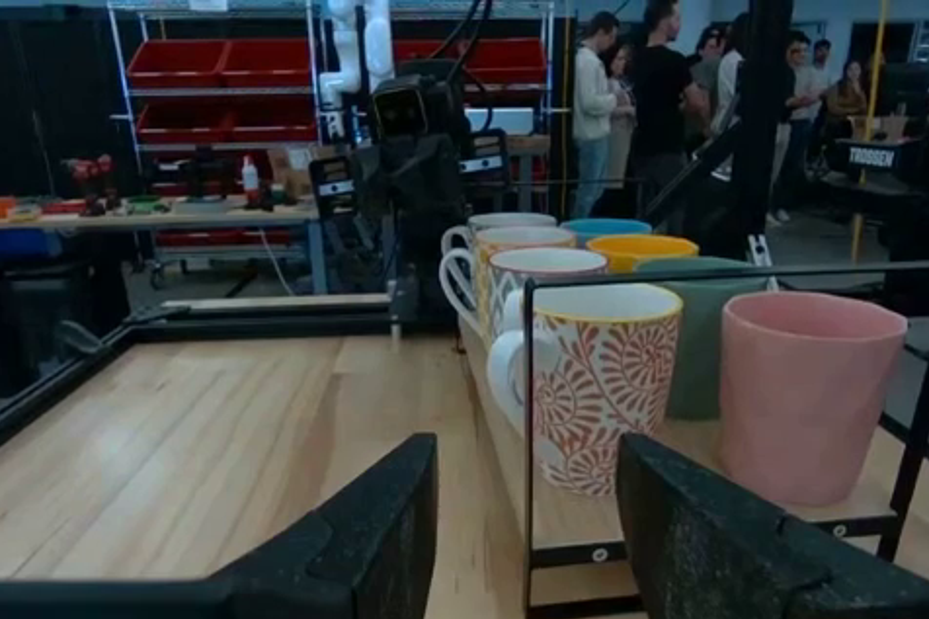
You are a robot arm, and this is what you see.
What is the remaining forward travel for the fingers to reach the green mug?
289 mm

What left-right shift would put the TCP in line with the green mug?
Right by 129 mm

